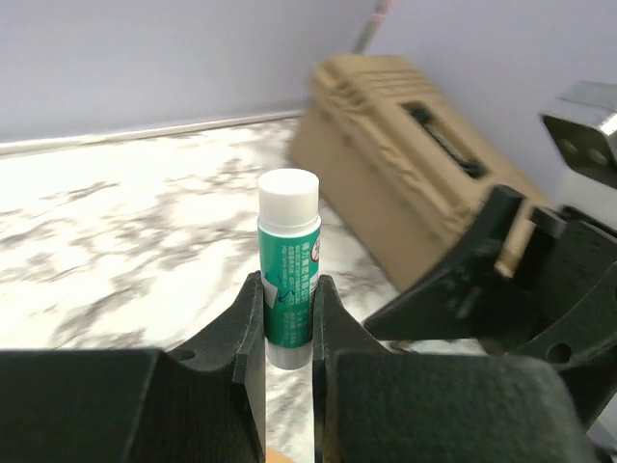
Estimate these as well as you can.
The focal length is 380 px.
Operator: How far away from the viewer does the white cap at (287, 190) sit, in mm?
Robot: Approx. 104mm.
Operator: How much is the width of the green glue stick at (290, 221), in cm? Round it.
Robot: Approx. 2cm.
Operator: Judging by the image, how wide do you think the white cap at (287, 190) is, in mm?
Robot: Approx. 17mm.
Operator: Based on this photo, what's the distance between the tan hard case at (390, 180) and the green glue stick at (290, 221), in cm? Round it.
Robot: Approx. 48cm.
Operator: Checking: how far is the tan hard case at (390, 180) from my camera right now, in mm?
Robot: Approx. 561mm.
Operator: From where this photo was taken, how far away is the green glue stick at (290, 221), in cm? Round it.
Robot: Approx. 11cm.
